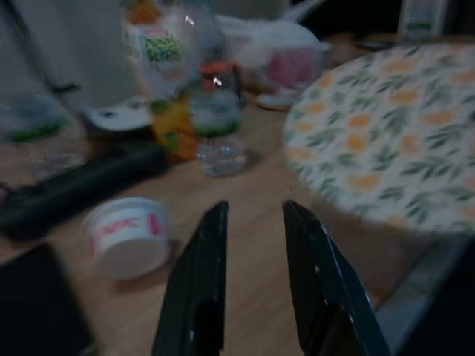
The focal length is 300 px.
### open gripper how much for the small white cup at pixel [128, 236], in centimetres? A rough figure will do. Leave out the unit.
6

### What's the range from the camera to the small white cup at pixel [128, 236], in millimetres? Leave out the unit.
221

